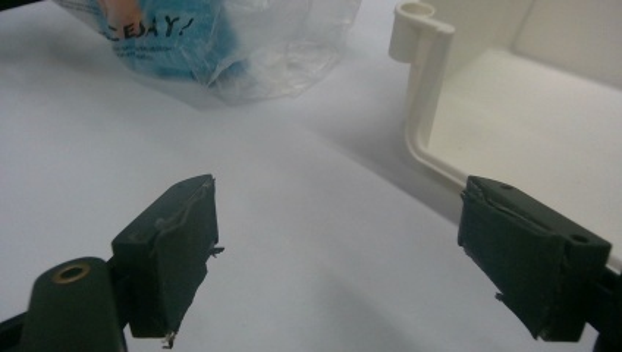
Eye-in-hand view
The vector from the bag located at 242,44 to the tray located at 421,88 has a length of 14.7 centimeters.
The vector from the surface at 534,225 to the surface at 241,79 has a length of 22.8 centimeters.
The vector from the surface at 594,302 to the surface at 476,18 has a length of 22.9 centimeters.
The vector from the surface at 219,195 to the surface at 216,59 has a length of 11.8 centimeters.
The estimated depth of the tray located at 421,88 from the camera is 16.0 centimeters.
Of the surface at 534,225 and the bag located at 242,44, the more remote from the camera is the bag located at 242,44.
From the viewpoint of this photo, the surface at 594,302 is 6.3 centimeters away.
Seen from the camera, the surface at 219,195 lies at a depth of 18.4 centimeters.
